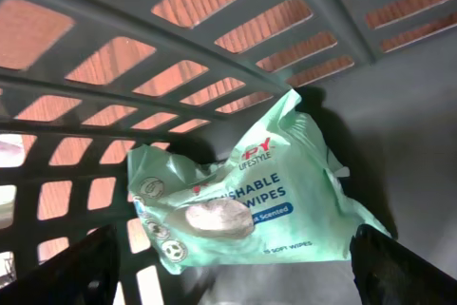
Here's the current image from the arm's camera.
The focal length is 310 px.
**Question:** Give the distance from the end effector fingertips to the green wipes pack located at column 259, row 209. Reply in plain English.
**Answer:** My estimate: 3.2 cm.

